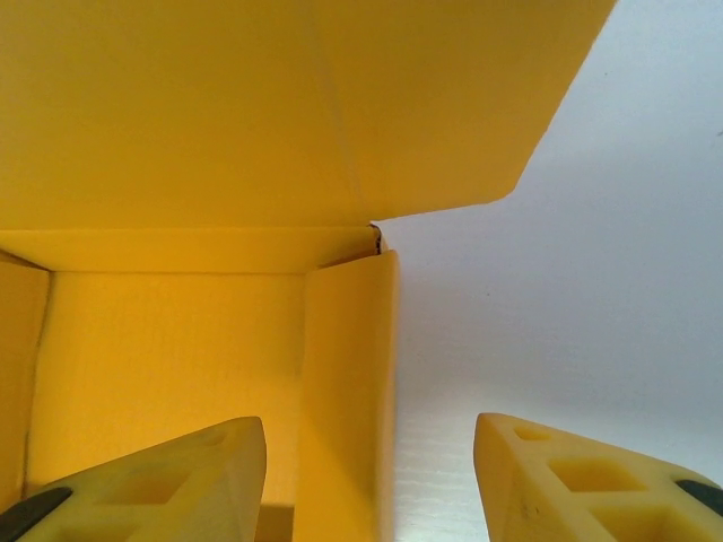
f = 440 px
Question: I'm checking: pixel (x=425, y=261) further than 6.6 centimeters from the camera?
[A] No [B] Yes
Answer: B

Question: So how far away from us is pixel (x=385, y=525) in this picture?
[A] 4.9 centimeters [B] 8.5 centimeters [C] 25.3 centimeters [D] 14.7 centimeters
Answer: D

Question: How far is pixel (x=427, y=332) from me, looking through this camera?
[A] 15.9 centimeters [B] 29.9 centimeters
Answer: A

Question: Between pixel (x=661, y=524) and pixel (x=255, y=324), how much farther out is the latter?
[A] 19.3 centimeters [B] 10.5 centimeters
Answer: B

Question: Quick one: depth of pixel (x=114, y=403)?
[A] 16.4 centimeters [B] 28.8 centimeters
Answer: A

